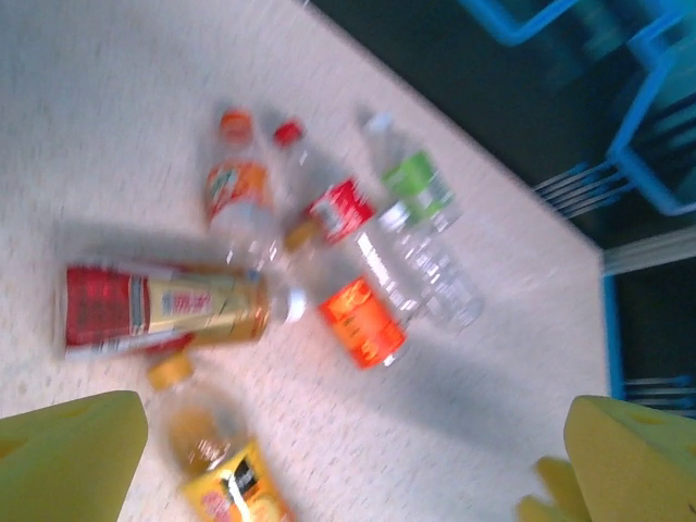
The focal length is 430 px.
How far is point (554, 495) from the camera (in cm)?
34.2
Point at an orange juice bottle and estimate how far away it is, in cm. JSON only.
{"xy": [228, 486], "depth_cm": 28.0}
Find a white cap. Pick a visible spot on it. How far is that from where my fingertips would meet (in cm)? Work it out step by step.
Where the fingertips would meet: pixel (353, 415), depth ≈ 9.3 cm
White cap: pixel (296, 296), depth ≈ 36.9 cm
Ahead = object depth - fingertip depth = 36.9 - 9.3 = 27.6 cm
Right of the fingertips ≈ -4.6 cm
Down from the fingertips ≈ -0.3 cm
Distance = sqrt(ahead^2 + right^2 + down^2) = sqrt(27.6^2 + (-4.6)^2 + (-0.3)^2) = 28.0 cm
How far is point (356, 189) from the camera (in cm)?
42.5
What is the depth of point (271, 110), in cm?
46.7
